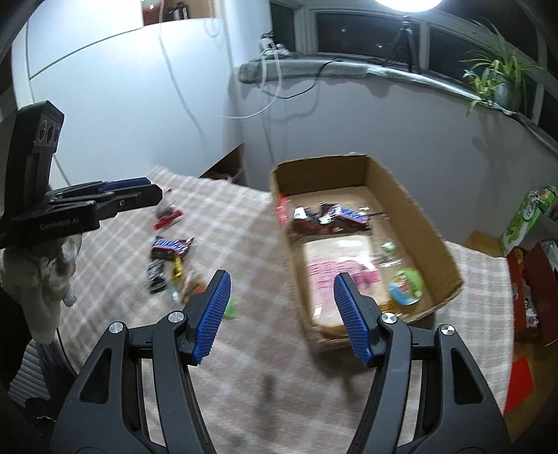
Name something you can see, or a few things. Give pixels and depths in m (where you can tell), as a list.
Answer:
- checked tablecloth (244, 222): 0.322 m
- open cardboard box (427, 254): 0.211 m
- green carton (526, 217)
- potted plant (495, 80)

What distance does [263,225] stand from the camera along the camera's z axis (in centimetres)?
31.5

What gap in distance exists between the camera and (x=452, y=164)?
472 millimetres

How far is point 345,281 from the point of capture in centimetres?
10.4

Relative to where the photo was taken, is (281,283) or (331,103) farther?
(331,103)

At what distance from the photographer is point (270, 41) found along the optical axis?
0.631 metres

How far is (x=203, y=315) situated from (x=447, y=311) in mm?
270

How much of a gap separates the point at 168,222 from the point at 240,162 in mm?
605

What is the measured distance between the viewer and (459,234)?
589 mm

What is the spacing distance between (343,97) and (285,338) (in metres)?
0.604

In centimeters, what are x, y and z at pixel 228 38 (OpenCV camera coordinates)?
(-17.4, -61.4, 51.9)

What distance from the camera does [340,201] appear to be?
32.8cm

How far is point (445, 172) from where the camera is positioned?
1.636 ft

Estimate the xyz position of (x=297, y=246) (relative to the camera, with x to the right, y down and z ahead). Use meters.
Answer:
(0.020, 0.030, 0.249)

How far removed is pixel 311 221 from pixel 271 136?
1.886ft

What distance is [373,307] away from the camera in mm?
83

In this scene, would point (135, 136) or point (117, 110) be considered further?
point (135, 136)

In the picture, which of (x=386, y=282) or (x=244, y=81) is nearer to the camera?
(x=386, y=282)
